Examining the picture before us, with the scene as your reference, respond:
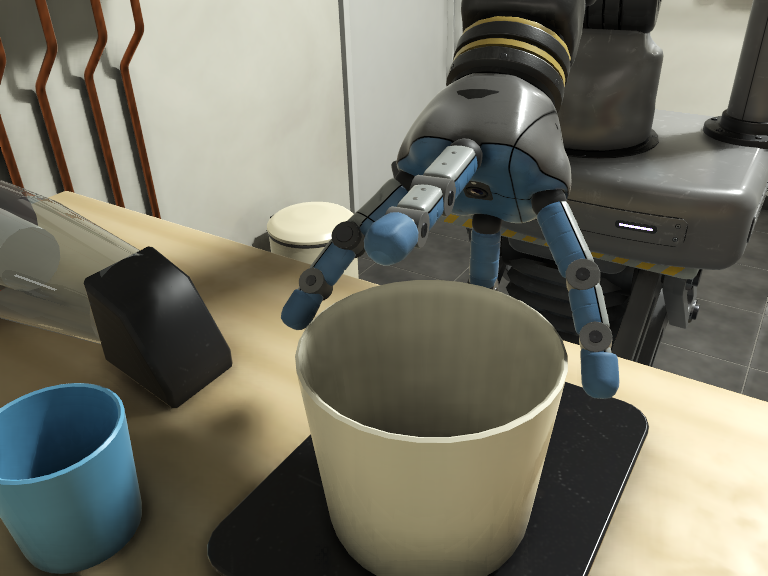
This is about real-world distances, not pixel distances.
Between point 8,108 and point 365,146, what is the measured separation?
1373 mm

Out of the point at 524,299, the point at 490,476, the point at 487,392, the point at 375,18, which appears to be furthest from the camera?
the point at 375,18

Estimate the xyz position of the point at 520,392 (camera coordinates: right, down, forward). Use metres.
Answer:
(0.070, 0.053, 0.341)

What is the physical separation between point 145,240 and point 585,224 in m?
0.429

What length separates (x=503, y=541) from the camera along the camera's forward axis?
30.1cm

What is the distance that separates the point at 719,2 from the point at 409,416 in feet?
8.731

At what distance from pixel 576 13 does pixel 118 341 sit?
0.338 meters

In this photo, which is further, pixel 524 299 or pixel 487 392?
pixel 524 299

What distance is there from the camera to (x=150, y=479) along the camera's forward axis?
15.51 inches

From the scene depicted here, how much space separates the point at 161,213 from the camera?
5.454 feet

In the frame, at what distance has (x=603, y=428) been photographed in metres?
0.394

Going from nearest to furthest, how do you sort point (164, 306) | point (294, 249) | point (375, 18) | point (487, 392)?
point (487, 392) < point (164, 306) < point (294, 249) < point (375, 18)

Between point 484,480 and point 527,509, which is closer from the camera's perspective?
point 484,480

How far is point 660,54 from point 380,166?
200.3cm

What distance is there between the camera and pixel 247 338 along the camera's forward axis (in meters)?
0.516

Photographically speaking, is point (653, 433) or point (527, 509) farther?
point (653, 433)

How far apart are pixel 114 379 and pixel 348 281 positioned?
0.207 metres

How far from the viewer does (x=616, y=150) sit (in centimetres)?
66.4

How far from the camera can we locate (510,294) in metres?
0.824

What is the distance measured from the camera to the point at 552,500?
35.0cm

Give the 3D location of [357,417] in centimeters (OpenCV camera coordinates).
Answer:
(-1.4, 7.1, 36.6)

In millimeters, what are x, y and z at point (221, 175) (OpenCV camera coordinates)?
(-437, -303, 1803)

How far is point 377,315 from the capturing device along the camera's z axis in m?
0.350
